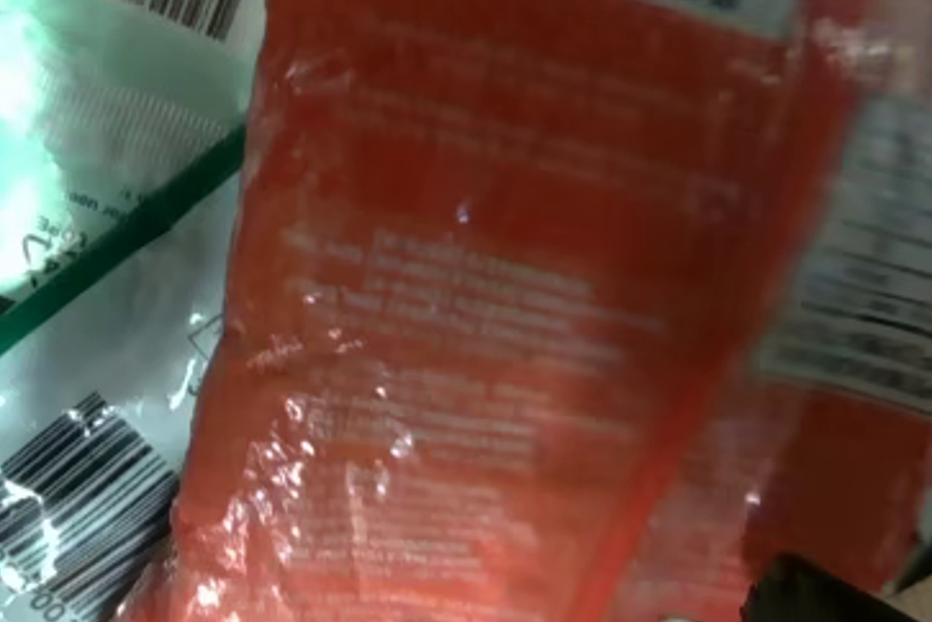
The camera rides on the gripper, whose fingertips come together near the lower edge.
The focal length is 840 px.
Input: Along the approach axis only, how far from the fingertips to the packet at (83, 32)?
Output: approximately 42 mm
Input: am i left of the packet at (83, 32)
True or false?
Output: false
